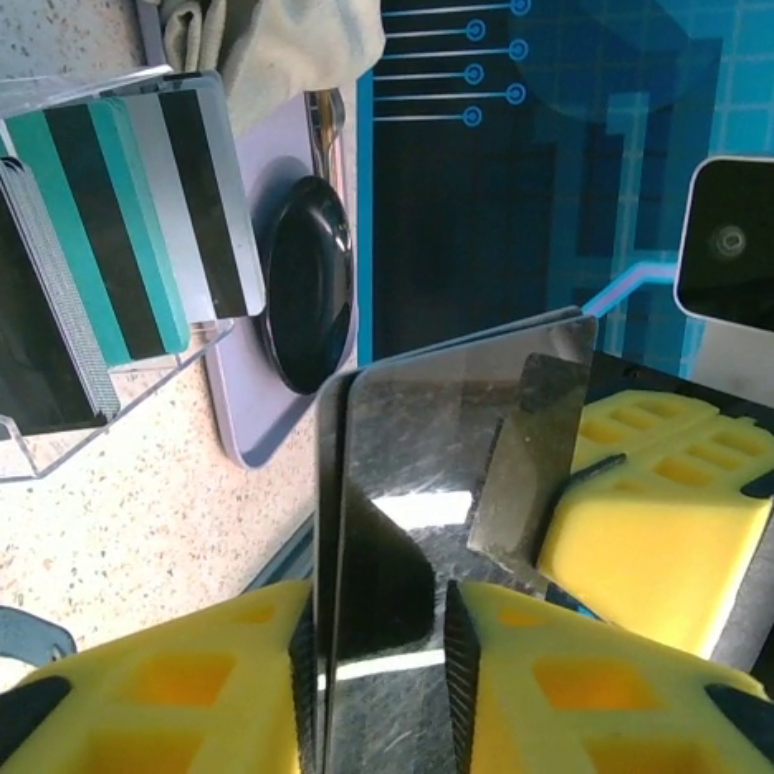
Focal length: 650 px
If a person carried the cloth near (286, 28) to the dark glossy credit card near (410, 460), would they be moving it farther from the camera or closer to the camera?
[A] closer [B] farther
A

The cloth near (286, 28) fixed: must the gripper move left to align with it?
[A] Yes [B] No
A

Taking the dark glossy credit card near (410, 460) as the starting point, is the cloth near (286, 28) up or down in the frame?
[A] down [B] up
B

in the image, relative to the dark glossy credit card near (410, 460), is the cloth near (286, 28) left or right?
[A] right [B] left
B

